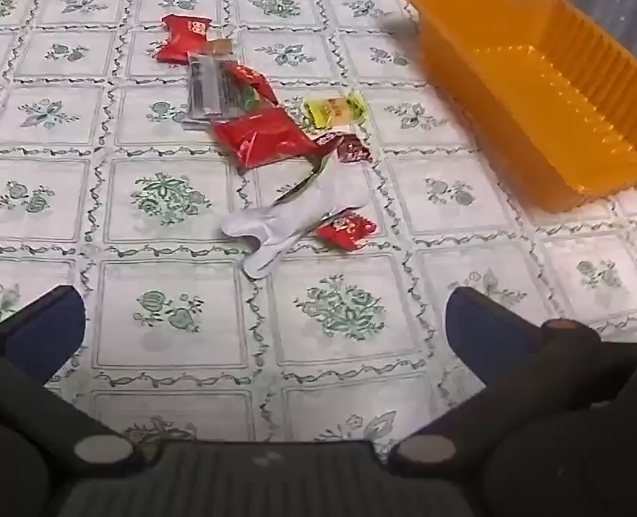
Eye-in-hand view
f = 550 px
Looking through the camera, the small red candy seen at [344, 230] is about 349 mm away.
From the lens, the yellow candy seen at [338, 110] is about 432 mm away.
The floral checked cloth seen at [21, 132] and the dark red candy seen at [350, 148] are 254 mm apart.
